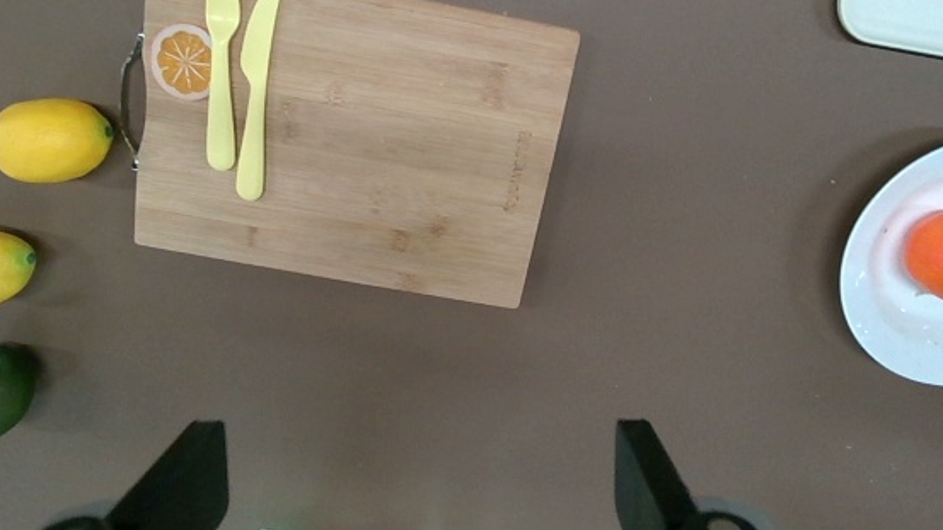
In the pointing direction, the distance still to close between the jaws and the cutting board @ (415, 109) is 14 in.
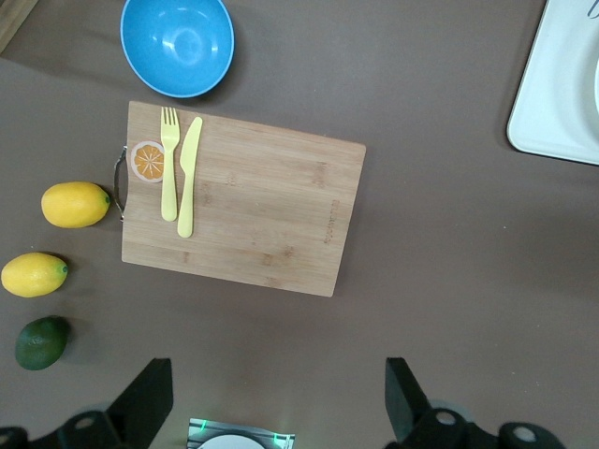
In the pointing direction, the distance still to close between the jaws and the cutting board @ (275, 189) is 14 in.
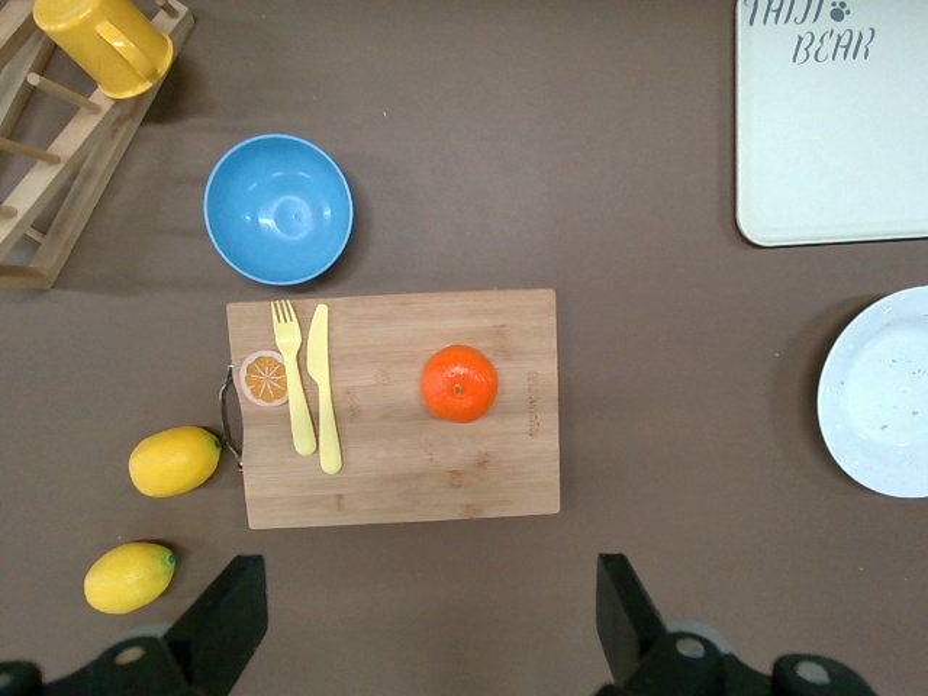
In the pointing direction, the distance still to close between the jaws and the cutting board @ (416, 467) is 16 in.
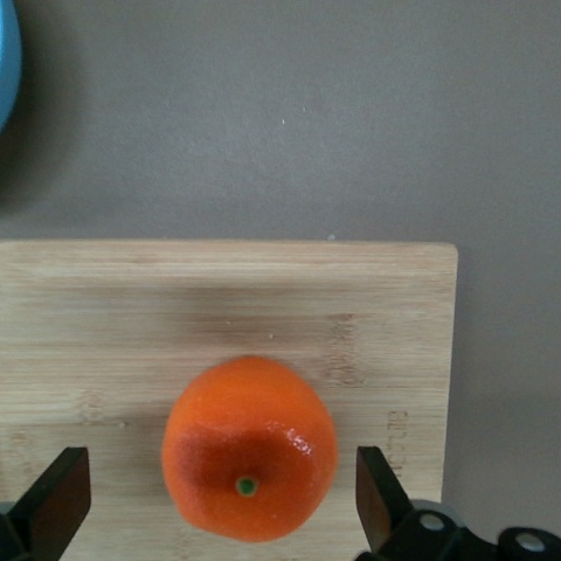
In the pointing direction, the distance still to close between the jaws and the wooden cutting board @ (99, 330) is 2 in.
